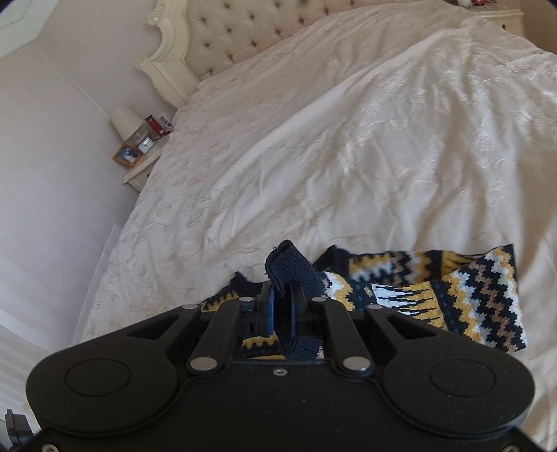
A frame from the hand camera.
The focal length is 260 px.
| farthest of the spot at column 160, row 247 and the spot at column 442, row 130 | The spot at column 160, row 247. |
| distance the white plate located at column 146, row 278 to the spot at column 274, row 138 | No white plate visible. |
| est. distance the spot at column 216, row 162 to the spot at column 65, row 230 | 1132 millimeters. |
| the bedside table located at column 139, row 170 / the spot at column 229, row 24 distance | 1102 millimeters. |
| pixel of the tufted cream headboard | column 243, row 31 |
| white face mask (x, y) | White face mask not visible. |
